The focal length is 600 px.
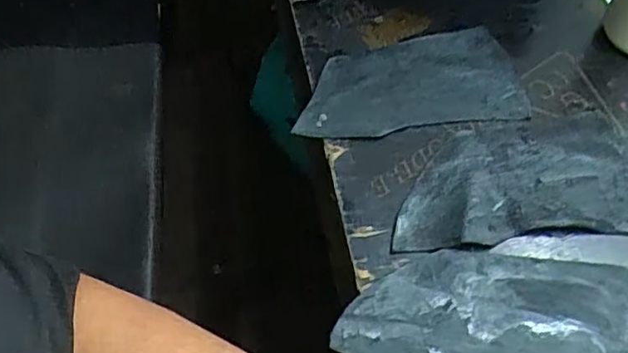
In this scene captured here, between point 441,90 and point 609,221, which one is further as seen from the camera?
point 441,90

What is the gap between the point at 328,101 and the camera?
0.433 meters

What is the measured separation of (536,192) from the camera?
39.1 cm

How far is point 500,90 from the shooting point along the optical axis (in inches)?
17.25

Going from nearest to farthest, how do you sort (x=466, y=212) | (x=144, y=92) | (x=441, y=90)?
(x=466, y=212) → (x=441, y=90) → (x=144, y=92)

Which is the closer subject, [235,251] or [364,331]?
[364,331]

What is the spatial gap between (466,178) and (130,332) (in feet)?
0.746

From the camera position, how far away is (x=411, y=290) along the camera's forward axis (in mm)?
355

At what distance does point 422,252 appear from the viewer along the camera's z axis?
0.369 meters

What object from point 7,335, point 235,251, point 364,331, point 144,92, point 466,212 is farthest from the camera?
point 144,92

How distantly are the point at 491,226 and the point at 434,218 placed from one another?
0.115ft

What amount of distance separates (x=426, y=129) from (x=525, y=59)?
0.104m

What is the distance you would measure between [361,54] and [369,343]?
219 millimetres

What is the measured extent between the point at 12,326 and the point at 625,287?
32.7cm

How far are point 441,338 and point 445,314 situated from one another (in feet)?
0.048

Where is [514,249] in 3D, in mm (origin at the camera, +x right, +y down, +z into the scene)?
(122, 45, 370)

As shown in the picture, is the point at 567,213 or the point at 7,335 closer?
the point at 7,335

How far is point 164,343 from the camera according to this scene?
296mm

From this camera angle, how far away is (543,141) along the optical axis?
41.3cm

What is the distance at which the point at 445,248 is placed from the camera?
36.9 cm

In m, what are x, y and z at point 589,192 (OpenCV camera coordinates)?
(0.176, 0.010, 0.390)

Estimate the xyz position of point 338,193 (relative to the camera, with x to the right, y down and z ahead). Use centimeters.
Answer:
(1.6, 1.1, 39.1)

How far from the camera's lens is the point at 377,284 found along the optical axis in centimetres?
35.6
